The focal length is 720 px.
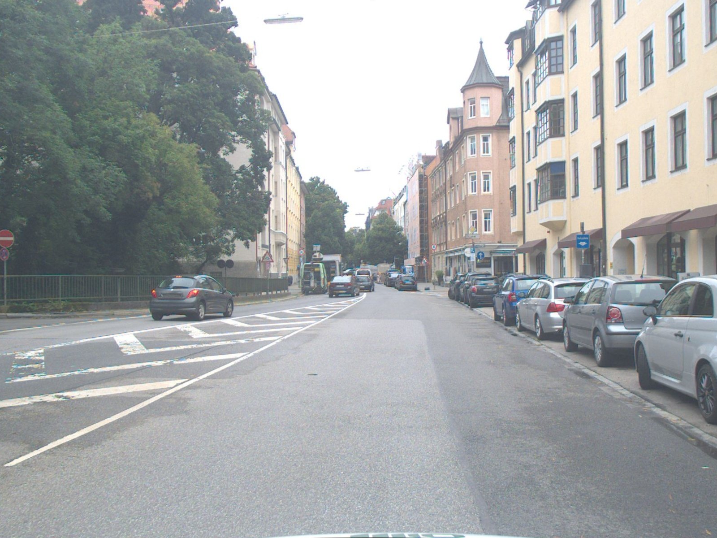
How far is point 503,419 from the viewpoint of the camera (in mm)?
7712

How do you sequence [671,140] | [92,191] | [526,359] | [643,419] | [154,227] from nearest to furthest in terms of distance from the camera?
[643,419], [526,359], [671,140], [92,191], [154,227]

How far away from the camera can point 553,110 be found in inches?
1626

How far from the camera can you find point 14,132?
24418 millimetres

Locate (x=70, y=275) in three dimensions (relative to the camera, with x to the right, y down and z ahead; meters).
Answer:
(-14.05, 0.29, 35.47)

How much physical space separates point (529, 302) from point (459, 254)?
55.7 m

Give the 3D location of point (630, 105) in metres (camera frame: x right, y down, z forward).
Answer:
(11.03, -6.32, 29.08)

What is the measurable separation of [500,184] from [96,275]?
40543mm

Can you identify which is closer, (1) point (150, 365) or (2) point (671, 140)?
(1) point (150, 365)

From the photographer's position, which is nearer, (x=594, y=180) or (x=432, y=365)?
(x=432, y=365)

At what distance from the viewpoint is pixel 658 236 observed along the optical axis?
27.0 meters

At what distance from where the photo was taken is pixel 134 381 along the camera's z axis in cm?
1015

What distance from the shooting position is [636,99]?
28517mm

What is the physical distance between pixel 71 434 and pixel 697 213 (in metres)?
20.4

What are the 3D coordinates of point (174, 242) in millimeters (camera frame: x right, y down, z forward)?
(-10647, -1483, 42147)

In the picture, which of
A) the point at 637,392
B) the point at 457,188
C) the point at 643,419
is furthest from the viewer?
the point at 457,188

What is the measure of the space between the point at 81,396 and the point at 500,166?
2390 inches

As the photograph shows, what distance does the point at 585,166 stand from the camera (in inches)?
1388

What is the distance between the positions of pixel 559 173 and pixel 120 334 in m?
26.7

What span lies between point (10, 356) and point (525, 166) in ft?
129

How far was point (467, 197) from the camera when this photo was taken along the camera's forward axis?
6674 cm

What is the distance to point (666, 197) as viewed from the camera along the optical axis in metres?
25.8

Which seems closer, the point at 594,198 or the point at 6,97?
the point at 6,97
